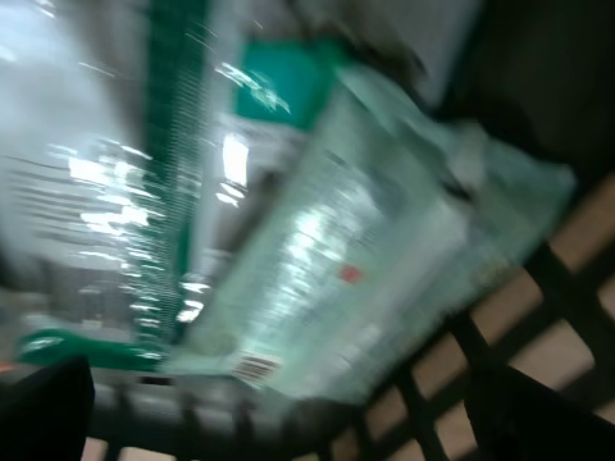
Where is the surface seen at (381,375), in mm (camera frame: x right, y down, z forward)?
(30, 60, 174)

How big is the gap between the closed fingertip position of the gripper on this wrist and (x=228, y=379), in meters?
0.120

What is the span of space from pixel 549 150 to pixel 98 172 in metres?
0.136

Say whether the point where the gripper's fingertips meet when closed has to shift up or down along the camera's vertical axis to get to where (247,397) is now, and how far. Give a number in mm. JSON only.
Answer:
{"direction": "down", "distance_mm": 52}

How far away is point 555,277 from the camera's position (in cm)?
13.3

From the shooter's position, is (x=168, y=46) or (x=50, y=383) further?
(x=168, y=46)

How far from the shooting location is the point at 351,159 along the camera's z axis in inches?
4.33

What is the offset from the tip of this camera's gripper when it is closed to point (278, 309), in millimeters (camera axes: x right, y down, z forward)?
(-2, -8, 43)

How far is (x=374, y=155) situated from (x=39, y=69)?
91mm

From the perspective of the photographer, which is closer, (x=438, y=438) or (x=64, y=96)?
(x=64, y=96)

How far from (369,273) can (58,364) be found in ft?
0.273

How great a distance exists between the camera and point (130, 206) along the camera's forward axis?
0.130m

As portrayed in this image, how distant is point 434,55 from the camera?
0.111 meters

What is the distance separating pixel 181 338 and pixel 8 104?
10.0 centimetres

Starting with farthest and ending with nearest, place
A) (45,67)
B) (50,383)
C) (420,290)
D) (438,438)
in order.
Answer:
(438,438)
(420,290)
(45,67)
(50,383)

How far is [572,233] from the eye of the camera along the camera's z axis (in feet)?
0.434

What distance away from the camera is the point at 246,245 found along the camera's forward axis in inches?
5.28

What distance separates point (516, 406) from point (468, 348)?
8.1cm

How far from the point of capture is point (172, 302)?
0.508ft

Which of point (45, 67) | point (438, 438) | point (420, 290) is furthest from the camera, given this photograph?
point (438, 438)

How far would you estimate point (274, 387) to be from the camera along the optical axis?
168 millimetres

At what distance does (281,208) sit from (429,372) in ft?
0.315

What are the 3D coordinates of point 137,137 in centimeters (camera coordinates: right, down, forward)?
(-4.9, -2.7, 11.6)

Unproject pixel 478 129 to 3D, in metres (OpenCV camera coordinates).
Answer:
(0.049, -0.029, 0.124)

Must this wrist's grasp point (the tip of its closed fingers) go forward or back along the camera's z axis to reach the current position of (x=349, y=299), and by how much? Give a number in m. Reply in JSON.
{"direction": "forward", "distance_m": 0.037}

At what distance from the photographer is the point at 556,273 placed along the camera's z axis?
13.3 cm

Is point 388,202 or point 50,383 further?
point 388,202
